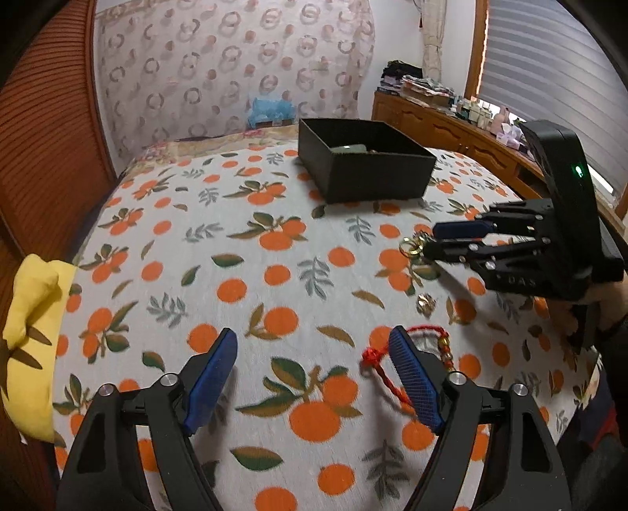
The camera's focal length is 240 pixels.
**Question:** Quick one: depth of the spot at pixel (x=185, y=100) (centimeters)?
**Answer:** 137.9 cm.

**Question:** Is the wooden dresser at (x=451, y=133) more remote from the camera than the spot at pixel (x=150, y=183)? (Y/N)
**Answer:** Y.

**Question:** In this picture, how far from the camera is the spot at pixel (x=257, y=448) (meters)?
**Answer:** 0.098 m.

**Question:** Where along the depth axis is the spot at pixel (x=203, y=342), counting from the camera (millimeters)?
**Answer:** 135 mm.

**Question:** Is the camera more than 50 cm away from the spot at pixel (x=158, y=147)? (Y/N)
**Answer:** Y.

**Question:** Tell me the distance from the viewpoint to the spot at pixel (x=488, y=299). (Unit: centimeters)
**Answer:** 17.2 cm.

